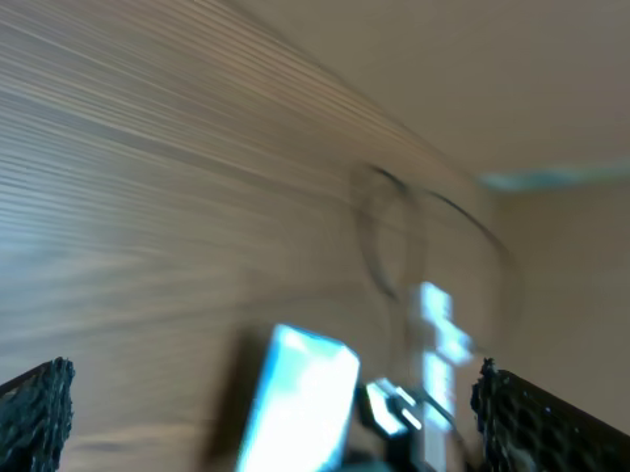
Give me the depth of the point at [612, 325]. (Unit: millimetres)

Around 881 mm.

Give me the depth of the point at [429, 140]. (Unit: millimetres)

Around 761 mm.

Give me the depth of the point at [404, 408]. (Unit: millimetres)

Around 371 mm.

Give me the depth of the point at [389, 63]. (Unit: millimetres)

Around 520 mm.

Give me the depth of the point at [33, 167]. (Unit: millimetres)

Around 252 mm.

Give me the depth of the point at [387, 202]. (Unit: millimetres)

Around 634 mm.

